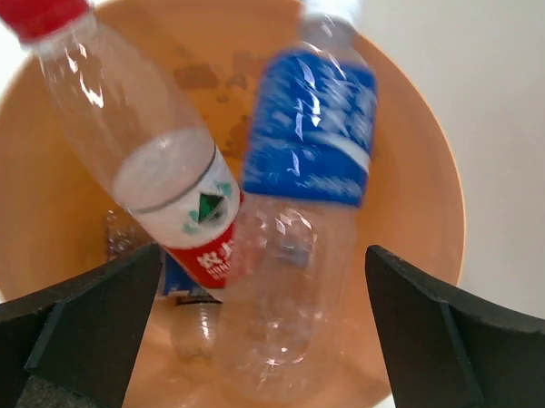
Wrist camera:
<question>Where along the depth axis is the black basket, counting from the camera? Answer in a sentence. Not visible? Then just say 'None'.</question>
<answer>None</answer>
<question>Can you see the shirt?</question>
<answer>No</answer>
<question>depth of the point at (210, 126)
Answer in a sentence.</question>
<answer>That's 12.3 in.</answer>
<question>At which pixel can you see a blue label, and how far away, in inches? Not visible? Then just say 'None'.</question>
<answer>(308, 129), 6.1 in</answer>
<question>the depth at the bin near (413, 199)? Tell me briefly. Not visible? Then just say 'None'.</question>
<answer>Estimated at 8.7 in.</answer>
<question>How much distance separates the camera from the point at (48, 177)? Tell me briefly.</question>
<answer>Maybe 7.4 in.</answer>
